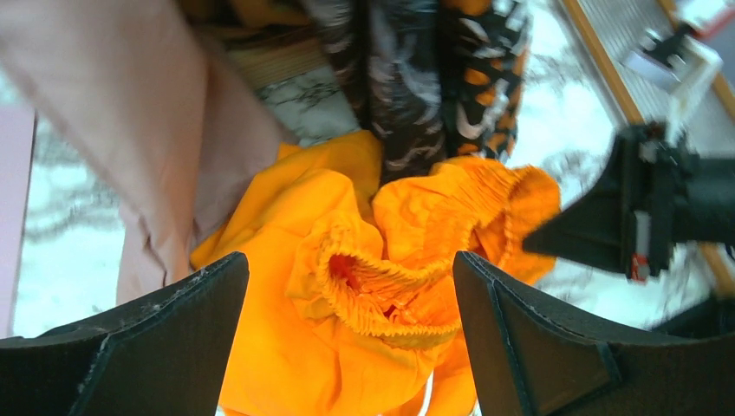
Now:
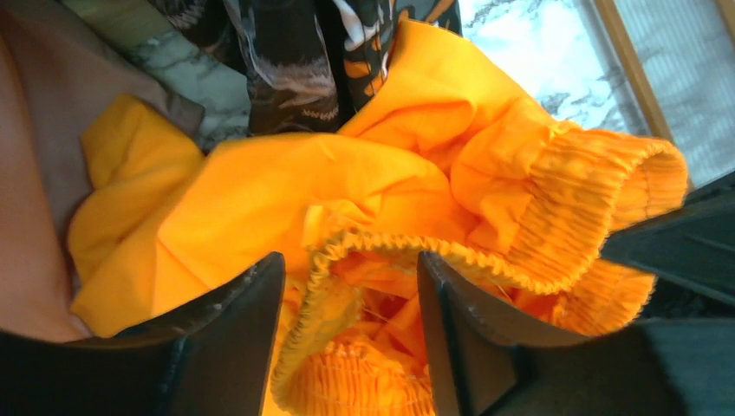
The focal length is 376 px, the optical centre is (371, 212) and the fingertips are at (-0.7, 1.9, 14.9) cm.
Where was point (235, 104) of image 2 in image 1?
[324, 133]
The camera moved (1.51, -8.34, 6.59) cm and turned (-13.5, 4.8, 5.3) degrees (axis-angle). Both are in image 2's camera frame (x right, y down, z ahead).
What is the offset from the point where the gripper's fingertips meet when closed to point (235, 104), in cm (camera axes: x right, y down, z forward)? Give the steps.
Match in image 1: (324, 133)
Lens distortion: small
With the camera's turn undone = (324, 133) rotated by (13.5, -4.8, -5.3) degrees = (274, 39)
Parallax in y = 39 - 104 = -65 px
Pixels from centre = 39 - 212 = -173 px
Depth = (focal length · move down - pixels from centre · move ahead) / parallax = (376 · (-8.34) - (-173) · 6.59) / (-65) = (-3135.84 - (-1140.07)) / (-65) = -1995.77 / (-65) = 30.7 cm
Right of the camera = (x - centre x) · depth / focal length = (235 - 371) · 30.7 / 376 = -11.1 cm
Down from the camera = (y - centre y) · depth / focal length = (104 - 212) · 30.7 / 376 = -8.8 cm
Offset = (right, down, depth) - fingertips = (-11.1, -8.8, 30.7) - (-0.7, 1.9, 14.9) = (-10.4, -10.7, 15.8) cm
Between the fingers? no
